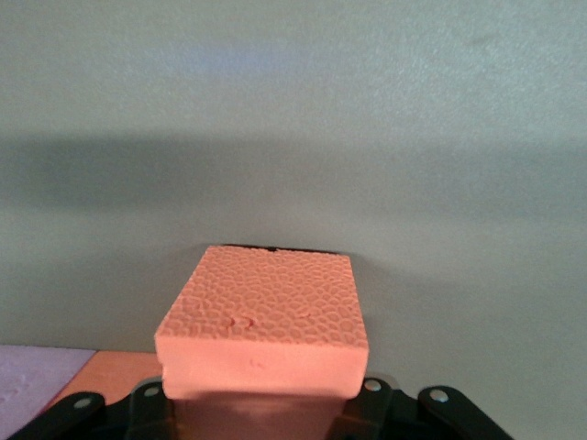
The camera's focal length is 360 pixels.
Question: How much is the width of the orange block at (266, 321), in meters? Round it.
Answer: roughly 0.06 m

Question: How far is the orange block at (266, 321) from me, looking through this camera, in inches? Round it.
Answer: 4 in, roughly.

